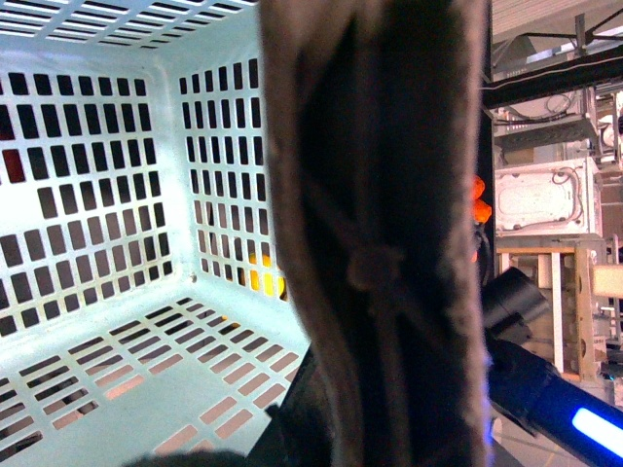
Query: What depth does the camera see the spot at [153, 407] at? In m, please.
Result: 0.249
Query: What's the camera depth reading for the spot at [172, 80]? In m, please.
Result: 0.313
Query: Distance from camera: which is greater, the spot at [139, 159] or the spot at [211, 425]?
Result: spot at [139, 159]
Query: What distance is the spot at [166, 428] from the camera at? In m, please.
Result: 0.234
Query: Please report the distance between the lens and the spot at [36, 73]. In m, please.
Result: 0.255
Query: Is the camera more than 0.7 m away from the spot at [80, 54]?
Result: No.
Query: Distance of the spot at [172, 80] relative to the spot at [80, 54]? In m, please.
Result: 0.067
